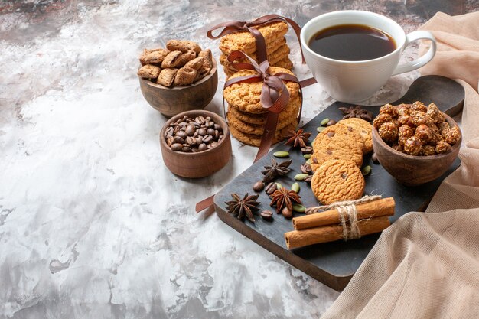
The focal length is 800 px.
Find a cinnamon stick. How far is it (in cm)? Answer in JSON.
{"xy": [333, 232], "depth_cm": 63.6}
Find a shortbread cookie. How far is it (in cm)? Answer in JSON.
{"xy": [253, 91], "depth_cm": 73.4}
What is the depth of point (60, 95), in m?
0.849
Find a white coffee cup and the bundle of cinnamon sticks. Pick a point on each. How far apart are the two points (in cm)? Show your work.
White coffee cup: at (360, 71), depth ≈ 74.5 cm
Bundle of cinnamon sticks: at (334, 226), depth ≈ 63.8 cm
Gap across the image ≈ 14.0 cm
Depth gap = 74.5 - 63.8 = 10.7 cm
Straight-line distance = sqrt(gap across the image^2 + depth gap^2) = sqrt(14.0^2 + 10.7^2) = 17.6 cm
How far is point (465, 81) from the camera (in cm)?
78.7
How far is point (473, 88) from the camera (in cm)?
78.3
